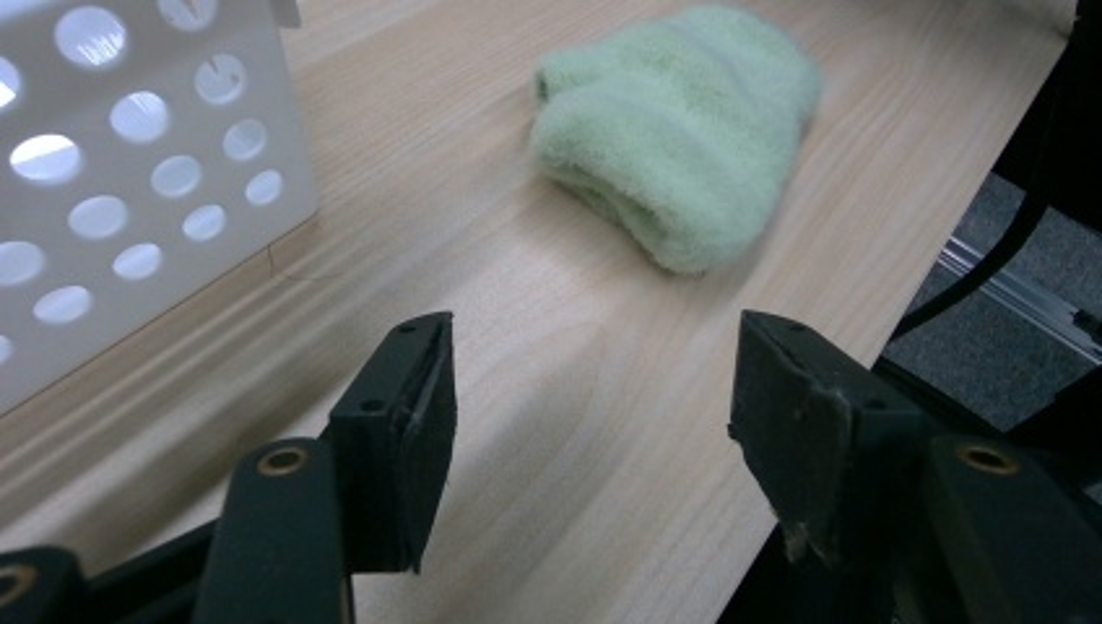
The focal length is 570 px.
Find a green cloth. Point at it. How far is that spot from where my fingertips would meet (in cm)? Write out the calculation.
Where the fingertips would meet: at (599, 349), depth ~ 11.4 cm
Green cloth: at (679, 102), depth ~ 17.1 cm
Ahead = object depth - fingertip depth = 17.1 - 11.4 = 5.7 cm
Right of the fingertips ~ 2.9 cm
Down from the fingertips ~ -7.1 cm
Straight-line distance = sqrt(ahead**2 + right**2 + down**2) = sqrt(5.7**2 + 2.9**2 + (-7.1)**2) = 9.6 cm
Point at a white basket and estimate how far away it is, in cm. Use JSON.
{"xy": [159, 180], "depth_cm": 10.6}
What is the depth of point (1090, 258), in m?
1.156
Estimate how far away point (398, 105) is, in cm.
17.9
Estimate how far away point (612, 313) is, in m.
0.154
